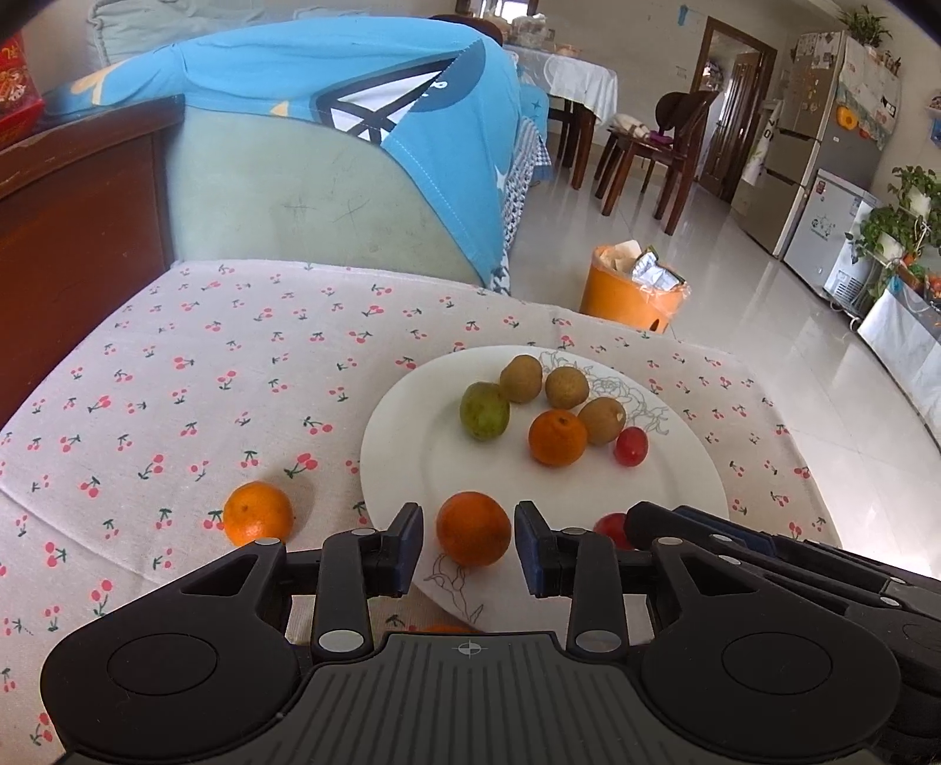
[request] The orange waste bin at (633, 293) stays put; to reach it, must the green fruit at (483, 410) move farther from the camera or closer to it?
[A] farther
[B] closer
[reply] [A] farther
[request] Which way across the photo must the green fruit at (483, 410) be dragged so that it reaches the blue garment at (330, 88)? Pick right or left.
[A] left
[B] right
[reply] [A] left
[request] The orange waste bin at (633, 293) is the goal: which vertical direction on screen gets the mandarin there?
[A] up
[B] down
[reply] [A] up
